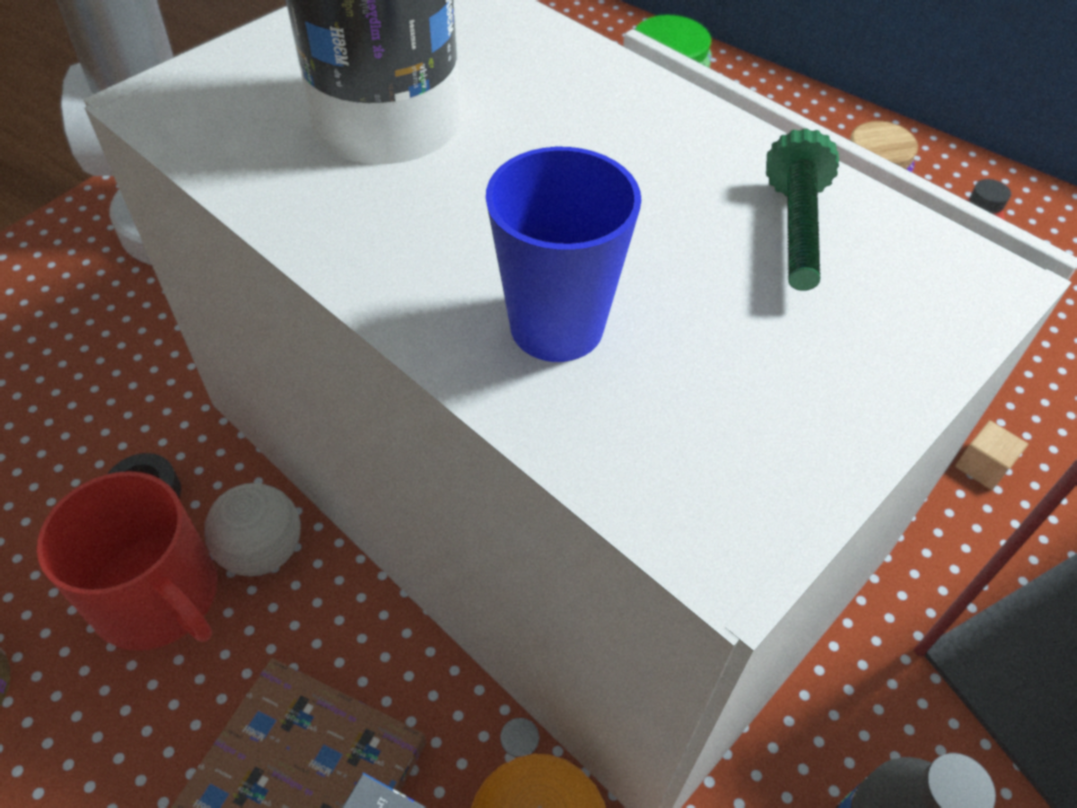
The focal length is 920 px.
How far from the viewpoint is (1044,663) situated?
65.0cm

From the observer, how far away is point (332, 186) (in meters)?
0.511

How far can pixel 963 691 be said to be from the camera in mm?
636

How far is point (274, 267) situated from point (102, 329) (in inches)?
17.34

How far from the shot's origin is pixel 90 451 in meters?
0.752

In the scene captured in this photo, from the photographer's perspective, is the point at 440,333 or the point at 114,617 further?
the point at 114,617

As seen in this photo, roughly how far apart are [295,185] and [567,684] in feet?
1.052

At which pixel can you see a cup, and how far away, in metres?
(554, 276), 0.381 metres

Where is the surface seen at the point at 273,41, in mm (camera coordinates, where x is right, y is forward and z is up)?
(-171, 596, 234)

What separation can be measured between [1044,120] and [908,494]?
666mm

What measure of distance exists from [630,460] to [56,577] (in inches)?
16.48

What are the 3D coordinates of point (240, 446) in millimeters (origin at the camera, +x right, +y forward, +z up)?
(-244, 758, -35)

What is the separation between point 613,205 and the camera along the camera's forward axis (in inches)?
16.10

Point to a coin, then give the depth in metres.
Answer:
(520, 737), 0.617 metres

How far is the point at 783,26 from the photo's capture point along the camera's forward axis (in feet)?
3.510

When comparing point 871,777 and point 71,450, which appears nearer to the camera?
point 871,777

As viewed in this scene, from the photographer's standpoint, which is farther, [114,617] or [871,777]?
[114,617]

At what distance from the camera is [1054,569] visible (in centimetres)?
69.5

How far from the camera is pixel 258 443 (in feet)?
2.440
